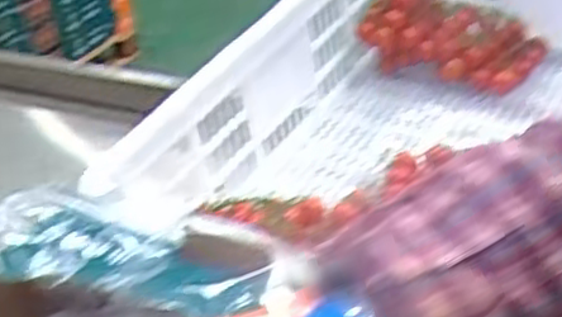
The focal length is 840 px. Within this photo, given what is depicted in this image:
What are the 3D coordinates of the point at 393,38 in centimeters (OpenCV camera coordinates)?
(12.9, -13.8, 98.9)

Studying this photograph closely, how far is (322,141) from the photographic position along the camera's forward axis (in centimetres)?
94.9

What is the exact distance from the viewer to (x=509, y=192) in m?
0.40

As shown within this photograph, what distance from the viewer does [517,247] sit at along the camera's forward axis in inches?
14.88

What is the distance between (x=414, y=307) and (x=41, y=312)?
11.61 inches

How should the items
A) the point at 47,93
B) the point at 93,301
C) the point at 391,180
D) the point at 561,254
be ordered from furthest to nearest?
the point at 47,93, the point at 391,180, the point at 93,301, the point at 561,254

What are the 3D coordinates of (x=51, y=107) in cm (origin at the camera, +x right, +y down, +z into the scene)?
(-32.8, -7.3, 118.6)

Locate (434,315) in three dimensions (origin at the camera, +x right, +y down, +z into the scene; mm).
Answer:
(63, 64, 349)

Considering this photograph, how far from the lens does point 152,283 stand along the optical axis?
50.1cm

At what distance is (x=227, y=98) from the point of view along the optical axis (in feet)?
2.76

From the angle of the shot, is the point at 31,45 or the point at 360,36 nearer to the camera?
the point at 360,36

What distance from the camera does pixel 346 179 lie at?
909 millimetres

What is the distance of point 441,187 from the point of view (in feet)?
1.32

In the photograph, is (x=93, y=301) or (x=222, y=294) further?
(x=93, y=301)

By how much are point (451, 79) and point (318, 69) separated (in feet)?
0.51

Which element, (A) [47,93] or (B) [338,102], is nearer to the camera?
(B) [338,102]

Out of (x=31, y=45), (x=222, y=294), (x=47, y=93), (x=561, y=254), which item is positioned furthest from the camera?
(x=31, y=45)

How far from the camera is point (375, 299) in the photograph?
34.8 cm

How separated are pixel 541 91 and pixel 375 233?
25.57 inches

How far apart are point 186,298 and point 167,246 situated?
0.04m

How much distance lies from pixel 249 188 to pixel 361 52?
0.794 feet

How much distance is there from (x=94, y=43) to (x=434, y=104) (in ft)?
6.88

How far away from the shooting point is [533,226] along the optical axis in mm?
386
